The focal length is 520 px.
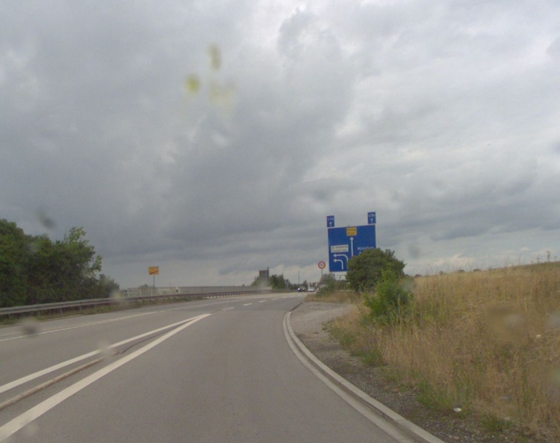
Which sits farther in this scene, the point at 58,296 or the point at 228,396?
the point at 58,296

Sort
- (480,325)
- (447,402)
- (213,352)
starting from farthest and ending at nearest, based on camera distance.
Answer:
(213,352), (480,325), (447,402)

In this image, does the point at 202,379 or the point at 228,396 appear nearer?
the point at 228,396

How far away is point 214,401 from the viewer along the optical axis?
6.84m

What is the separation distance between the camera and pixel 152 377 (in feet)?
28.5

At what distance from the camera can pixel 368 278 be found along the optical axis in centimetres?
3228

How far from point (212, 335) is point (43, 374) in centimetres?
775

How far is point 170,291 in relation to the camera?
169 ft

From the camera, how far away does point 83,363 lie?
1028cm

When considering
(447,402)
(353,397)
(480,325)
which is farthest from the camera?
(480,325)

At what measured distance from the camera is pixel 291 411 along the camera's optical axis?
251 inches

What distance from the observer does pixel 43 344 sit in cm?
1396

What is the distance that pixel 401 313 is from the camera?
12082 millimetres

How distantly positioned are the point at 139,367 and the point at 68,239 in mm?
28986

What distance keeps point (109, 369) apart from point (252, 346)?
4.77 m

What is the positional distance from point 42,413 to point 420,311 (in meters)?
8.89

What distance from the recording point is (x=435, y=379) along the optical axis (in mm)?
6879

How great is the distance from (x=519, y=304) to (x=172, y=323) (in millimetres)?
14836

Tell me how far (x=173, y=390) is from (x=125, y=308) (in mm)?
28711

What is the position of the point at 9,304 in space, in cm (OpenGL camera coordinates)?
(-1644, -485, -2890)

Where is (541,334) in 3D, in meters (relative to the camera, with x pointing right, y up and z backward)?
(3.72, -1.66, -8.09)

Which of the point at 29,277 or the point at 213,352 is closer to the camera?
the point at 213,352

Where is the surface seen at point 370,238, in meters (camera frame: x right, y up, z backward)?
(6.45, -1.45, -41.03)
